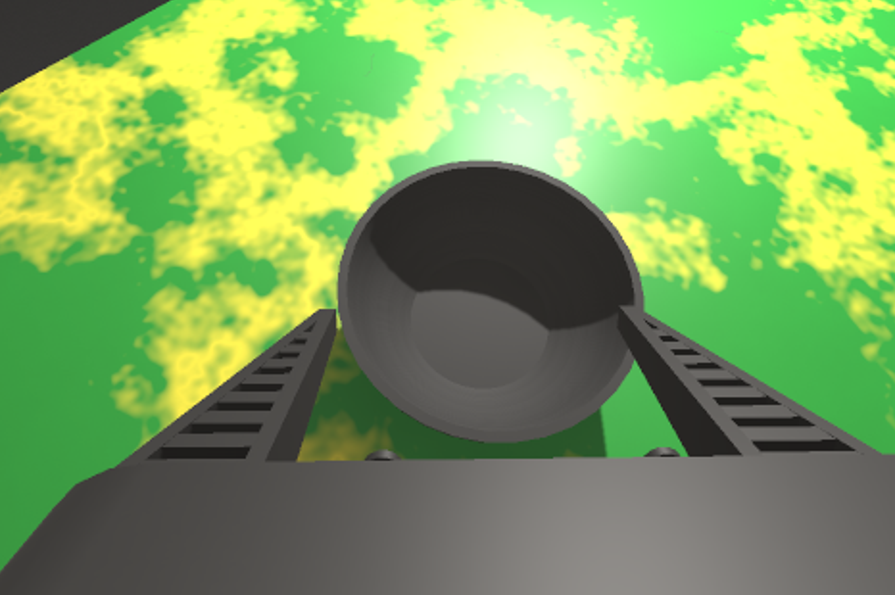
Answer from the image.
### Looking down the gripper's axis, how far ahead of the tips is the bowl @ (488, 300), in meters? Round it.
0.06 m

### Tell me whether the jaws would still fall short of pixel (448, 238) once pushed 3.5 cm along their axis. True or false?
true

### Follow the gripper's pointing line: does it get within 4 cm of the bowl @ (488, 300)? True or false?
true

